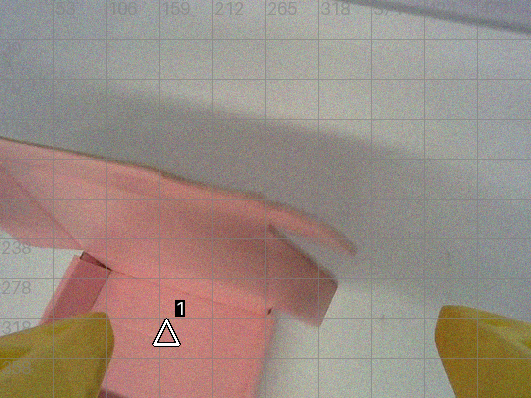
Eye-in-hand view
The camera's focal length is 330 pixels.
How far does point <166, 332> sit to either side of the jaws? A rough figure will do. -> Close to 79 millimeters to the left.
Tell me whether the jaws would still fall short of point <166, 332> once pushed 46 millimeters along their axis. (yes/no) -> Yes.
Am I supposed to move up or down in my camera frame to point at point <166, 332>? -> Down.
